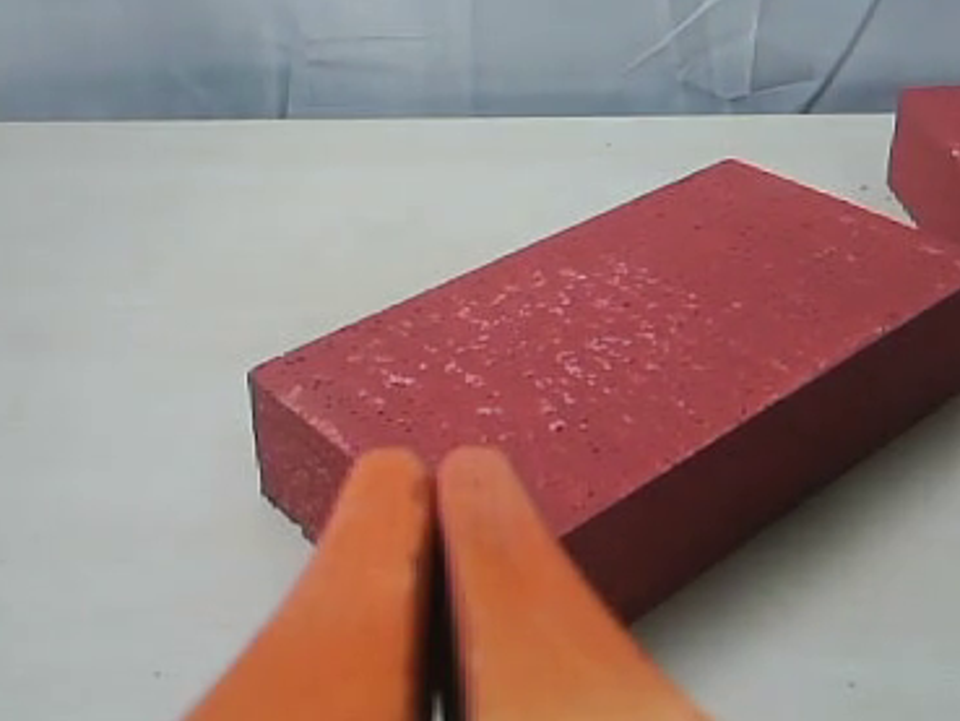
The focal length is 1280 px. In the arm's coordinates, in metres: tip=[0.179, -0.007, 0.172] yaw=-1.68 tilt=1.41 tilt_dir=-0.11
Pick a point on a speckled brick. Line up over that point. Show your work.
Speckled brick: pixel (698, 352)
Where the gripper would land: below the picture
Gap right in the picture ≈ 0.088 m
Gap up in the picture ≈ 0.241 m
Picture right, in the arm's axes = (cos(yaw), sin(yaw)) = (cos(-1.68), sin(-1.68)) = (-0.109, -0.994)
Picture up, in the arm's axes = (-sin(yaw), cos(yaw)) = (0.994, -0.109)
Move = gap right × picture right + gap up × picture up = 0.088 × (-0.109, -0.994) + 0.241 × (0.994, -0.109) = (0.230, -0.114) m
New position = tip + move = (0.179, -0.007) + (0.230, -0.114) = (0.409, -0.121) m
Distance to move = √(0.230² + (-0.114)²) = 0.257 m
Lined up already (within 0.02 m)? 0.257 ≥ 0.02, so no
